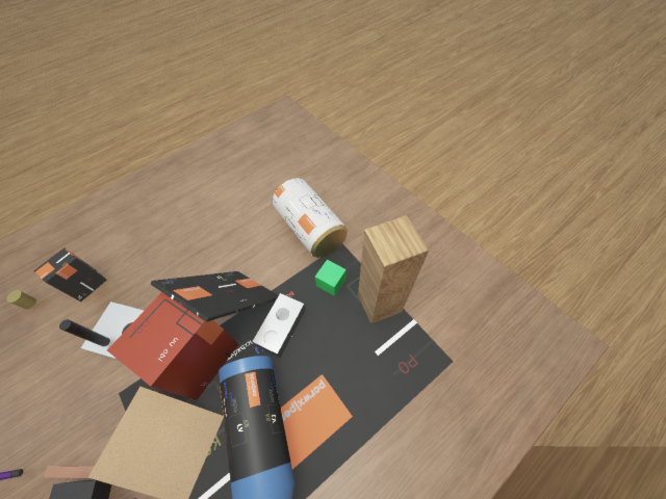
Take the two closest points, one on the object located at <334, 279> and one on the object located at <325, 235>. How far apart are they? 18 mm.
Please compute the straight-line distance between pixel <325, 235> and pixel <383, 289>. 137 mm.
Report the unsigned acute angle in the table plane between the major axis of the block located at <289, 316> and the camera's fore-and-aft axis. 27 degrees.
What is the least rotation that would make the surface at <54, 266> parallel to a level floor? 1 degree.
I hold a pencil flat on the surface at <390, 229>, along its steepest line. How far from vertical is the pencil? 90 degrees.
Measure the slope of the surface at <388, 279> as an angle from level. 90 degrees.
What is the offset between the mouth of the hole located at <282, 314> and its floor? 22 mm.
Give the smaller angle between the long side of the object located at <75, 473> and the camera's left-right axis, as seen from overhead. 1 degree.
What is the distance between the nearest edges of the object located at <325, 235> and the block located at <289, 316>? 72 mm.
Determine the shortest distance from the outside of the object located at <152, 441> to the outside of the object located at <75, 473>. 13 mm.
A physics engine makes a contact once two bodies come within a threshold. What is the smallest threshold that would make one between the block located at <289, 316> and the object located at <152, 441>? 89 mm.
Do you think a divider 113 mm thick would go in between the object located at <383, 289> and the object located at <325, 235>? No.
